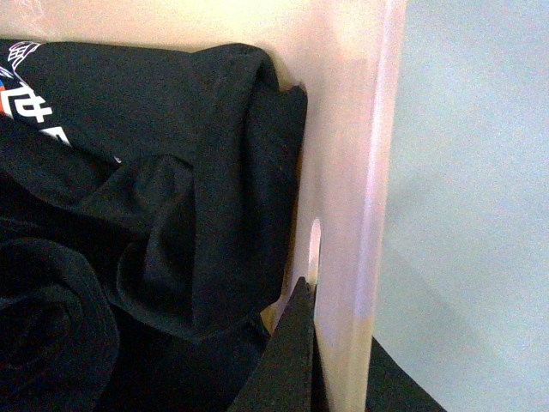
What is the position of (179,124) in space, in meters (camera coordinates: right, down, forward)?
(-0.048, -0.044, 0.174)

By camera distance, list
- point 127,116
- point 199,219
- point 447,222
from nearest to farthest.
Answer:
point 199,219
point 127,116
point 447,222

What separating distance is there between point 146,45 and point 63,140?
3.05 inches

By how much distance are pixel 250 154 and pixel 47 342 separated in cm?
17.4

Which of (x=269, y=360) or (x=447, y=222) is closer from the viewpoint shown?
(x=269, y=360)

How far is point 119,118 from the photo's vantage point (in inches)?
7.36

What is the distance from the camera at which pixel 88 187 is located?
20.8 cm

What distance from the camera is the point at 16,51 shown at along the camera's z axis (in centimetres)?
19.9

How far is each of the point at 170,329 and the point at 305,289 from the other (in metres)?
0.093

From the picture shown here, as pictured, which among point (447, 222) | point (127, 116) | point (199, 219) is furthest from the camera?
point (447, 222)

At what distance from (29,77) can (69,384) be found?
17.9 centimetres

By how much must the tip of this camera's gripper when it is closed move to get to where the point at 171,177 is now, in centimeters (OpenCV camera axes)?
(-6.5, -4.1, 9.1)

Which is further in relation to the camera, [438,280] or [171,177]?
[438,280]

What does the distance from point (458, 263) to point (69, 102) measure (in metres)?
0.331

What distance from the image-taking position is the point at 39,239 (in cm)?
20.1

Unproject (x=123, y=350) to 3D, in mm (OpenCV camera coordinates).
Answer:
(-92, 85, 205)

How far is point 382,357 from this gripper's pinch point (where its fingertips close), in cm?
3.7

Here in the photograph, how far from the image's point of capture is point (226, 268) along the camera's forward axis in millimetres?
129

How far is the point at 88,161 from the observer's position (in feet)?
0.691

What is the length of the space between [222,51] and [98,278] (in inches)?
5.67

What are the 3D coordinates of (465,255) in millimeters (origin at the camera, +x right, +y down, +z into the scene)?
(176, 42, 313)

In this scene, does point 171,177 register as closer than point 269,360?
No

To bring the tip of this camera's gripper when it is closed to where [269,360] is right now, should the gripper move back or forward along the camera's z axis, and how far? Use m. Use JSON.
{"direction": "back", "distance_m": 0.034}

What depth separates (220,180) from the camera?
13.0 centimetres

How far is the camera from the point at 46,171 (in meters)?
0.207

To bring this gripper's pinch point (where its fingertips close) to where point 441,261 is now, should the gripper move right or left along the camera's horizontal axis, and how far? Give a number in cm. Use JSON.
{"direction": "right", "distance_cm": 14.6}

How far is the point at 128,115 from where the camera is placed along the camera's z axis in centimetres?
18.4
